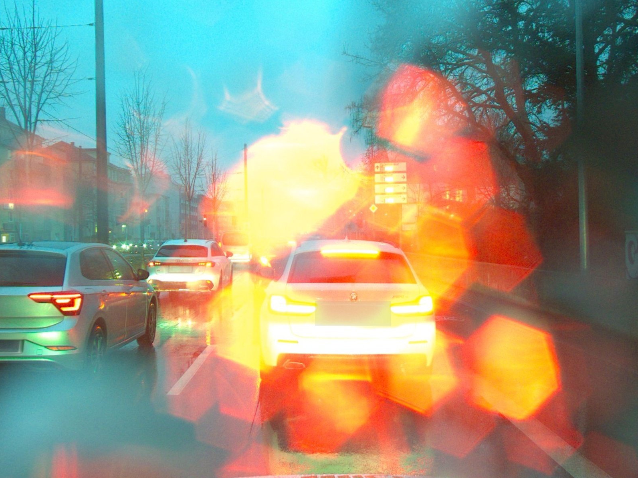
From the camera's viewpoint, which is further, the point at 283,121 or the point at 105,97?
the point at 283,121

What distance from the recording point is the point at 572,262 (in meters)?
14.8

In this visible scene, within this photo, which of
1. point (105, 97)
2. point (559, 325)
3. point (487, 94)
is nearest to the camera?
point (559, 325)

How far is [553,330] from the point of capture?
1029 cm

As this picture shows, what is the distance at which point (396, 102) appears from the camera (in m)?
29.7

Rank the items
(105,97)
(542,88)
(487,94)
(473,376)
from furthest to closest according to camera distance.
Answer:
(487,94) > (105,97) > (542,88) > (473,376)

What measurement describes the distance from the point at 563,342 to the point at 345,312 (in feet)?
15.3

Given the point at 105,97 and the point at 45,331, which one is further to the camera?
the point at 105,97

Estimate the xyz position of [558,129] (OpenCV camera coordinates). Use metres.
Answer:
(5.55, -2.41, 15.01)

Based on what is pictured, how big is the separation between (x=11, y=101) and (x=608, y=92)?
488 inches

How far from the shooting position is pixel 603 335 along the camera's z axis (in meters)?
9.92

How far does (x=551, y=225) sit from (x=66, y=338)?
43.4 feet

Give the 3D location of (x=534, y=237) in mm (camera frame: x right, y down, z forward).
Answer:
(5851, -32, 17615)

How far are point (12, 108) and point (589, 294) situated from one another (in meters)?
11.9

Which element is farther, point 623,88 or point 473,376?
point 623,88

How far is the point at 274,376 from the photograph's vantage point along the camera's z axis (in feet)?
19.7

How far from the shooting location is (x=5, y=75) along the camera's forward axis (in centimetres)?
1339

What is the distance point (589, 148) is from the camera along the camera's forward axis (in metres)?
14.2

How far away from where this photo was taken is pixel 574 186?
14120 mm

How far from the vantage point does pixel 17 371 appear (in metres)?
6.02

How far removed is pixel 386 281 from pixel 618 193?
32.1 ft

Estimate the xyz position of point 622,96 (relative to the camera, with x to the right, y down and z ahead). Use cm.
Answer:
(613, -275, 1307)

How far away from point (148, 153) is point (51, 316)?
18527 mm
